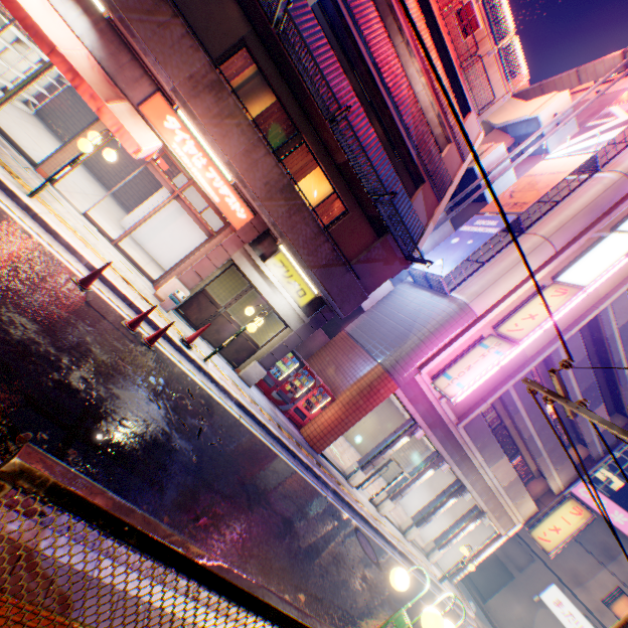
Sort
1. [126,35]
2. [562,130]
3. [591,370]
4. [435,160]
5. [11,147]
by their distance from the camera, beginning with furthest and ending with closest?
1. [562,130]
2. [591,370]
3. [435,160]
4. [11,147]
5. [126,35]

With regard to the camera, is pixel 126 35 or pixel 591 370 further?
pixel 591 370

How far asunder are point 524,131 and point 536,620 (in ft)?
109

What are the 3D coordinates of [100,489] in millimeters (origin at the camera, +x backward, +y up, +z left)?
(-1072, -591, 720)

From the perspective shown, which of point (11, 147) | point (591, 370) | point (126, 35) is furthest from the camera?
point (591, 370)

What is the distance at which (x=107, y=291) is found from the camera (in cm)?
800

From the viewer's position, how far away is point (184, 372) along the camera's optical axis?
8588 millimetres

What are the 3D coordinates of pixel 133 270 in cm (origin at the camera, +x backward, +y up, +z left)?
(-993, 135, 560)

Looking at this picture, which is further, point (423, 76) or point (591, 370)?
point (591, 370)

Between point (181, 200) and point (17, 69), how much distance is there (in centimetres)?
735

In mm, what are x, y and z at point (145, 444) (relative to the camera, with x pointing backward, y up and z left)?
(-5355, -2188, 2829)

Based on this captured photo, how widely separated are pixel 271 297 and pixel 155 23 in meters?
7.54

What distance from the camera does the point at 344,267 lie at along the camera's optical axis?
10.7 metres

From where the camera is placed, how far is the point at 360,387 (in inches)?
543

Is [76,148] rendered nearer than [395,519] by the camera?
Yes

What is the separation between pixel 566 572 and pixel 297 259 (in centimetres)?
3171

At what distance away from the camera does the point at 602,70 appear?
19.6 m

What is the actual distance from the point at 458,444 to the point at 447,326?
6.55 meters

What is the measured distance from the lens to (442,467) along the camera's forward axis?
15.8 metres

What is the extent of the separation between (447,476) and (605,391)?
455 inches

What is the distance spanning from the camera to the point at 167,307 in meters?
9.93

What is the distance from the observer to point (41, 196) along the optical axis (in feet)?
26.5

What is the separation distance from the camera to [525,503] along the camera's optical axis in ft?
62.1
